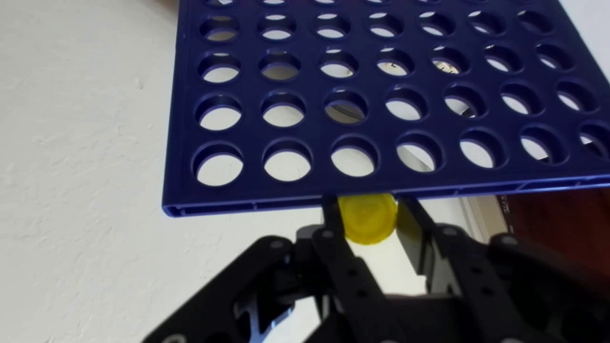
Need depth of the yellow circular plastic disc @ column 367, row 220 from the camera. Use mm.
160

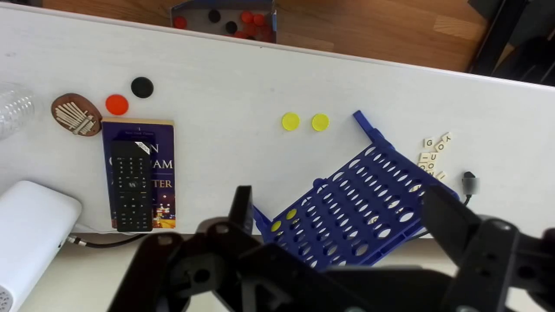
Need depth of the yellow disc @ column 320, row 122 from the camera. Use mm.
570

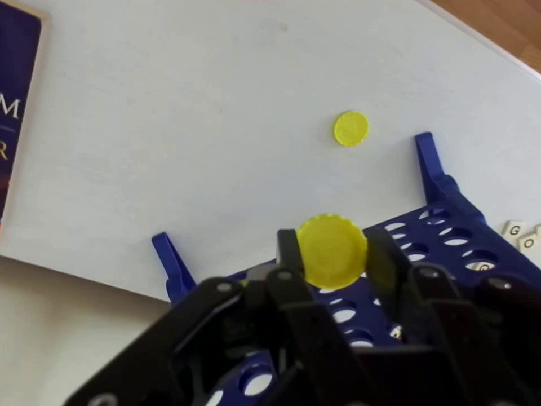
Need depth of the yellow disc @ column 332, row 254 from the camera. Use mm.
171

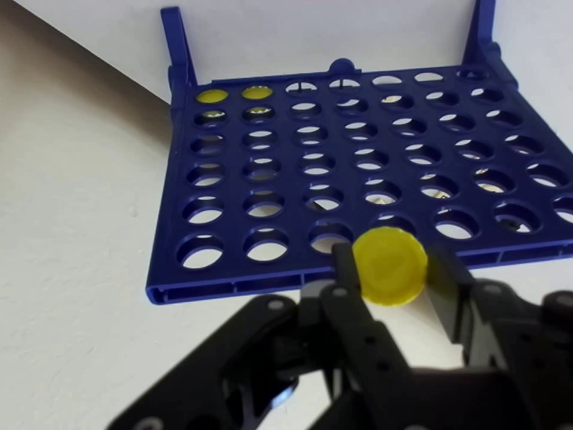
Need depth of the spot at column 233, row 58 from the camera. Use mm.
395

